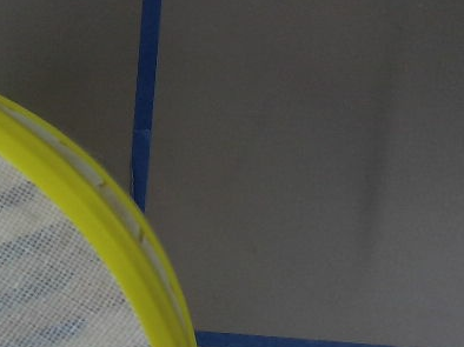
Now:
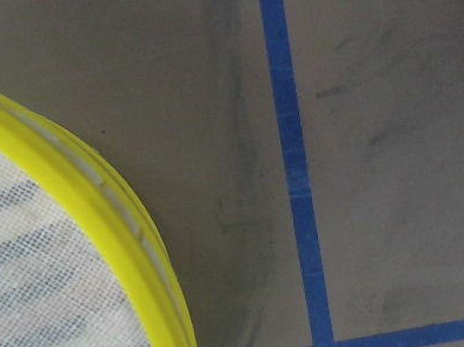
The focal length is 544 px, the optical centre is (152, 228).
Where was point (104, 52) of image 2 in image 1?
out of view
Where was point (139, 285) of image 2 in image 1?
moved
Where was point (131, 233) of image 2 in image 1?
moved
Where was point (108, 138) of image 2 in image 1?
out of view
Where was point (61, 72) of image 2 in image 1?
out of view
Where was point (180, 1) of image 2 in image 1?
out of view
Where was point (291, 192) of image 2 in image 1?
out of view
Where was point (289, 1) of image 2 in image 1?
out of view
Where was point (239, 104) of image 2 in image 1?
out of view
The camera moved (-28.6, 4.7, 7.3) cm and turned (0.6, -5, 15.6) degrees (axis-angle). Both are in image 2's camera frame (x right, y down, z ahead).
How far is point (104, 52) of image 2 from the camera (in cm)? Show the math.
Match in image 1: out of view, so can't triangulate
Estimated depth ≈ 23.8 cm
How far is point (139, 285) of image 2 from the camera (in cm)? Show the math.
Match in image 1: it moved, so can't triangulate
Estimated depth ≈ 12.6 cm
